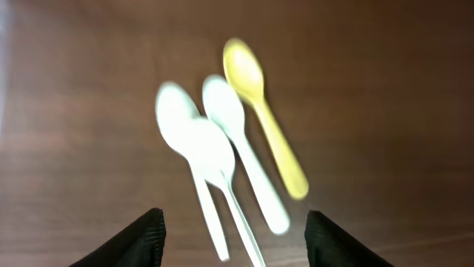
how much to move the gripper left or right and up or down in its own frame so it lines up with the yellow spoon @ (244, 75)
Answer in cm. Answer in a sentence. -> To line the gripper up with the yellow spoon @ (244, 75) in its own frame, it should move 0.8 centimetres right and 2.6 centimetres up.
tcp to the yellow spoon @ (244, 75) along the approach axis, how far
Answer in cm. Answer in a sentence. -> Measured along the approach axis, the fingertips are short of the yellow spoon @ (244, 75) by 15.6 centimetres.
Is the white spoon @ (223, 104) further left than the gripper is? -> yes
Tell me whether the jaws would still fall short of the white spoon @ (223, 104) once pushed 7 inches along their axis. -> no
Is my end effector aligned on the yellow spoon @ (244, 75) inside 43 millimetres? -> yes
